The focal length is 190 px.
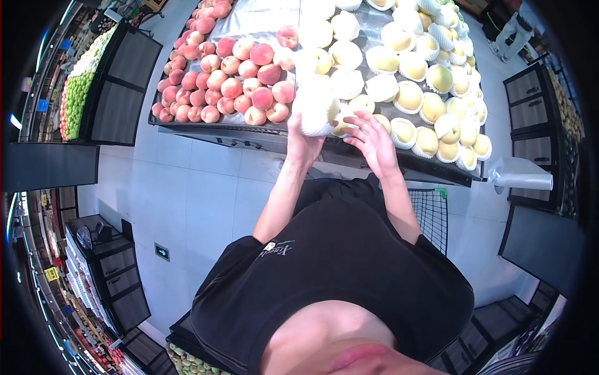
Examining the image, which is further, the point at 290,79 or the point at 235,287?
the point at 290,79

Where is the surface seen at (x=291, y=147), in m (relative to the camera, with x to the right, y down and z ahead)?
(-0.011, -0.073, 0.366)

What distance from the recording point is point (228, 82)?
1.864 feet

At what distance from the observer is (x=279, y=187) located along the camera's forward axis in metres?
0.413

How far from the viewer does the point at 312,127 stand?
33.9 centimetres

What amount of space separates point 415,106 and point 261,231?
60.0 centimetres

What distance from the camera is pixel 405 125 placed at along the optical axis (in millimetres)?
536

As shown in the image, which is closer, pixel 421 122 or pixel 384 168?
pixel 384 168

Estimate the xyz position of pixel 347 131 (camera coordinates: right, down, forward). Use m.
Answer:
(0.110, -0.119, 0.402)

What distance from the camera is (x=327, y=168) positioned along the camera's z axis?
1.587 meters

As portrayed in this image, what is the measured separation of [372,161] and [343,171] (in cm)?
132.8

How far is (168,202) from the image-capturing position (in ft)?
6.258

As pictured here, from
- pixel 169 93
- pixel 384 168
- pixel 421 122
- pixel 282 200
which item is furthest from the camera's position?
pixel 169 93

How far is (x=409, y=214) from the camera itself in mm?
383

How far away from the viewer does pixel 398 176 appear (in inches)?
14.20

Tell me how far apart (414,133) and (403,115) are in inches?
3.04

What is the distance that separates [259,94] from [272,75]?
80 millimetres

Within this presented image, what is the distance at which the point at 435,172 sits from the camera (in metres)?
0.673

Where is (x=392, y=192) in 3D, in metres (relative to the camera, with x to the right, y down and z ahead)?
(0.207, 0.014, 0.384)

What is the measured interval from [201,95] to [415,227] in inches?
32.83

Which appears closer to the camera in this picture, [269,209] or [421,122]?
[269,209]

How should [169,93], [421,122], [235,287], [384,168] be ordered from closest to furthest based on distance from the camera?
[235,287], [384,168], [421,122], [169,93]

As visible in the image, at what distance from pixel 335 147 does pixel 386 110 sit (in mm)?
893
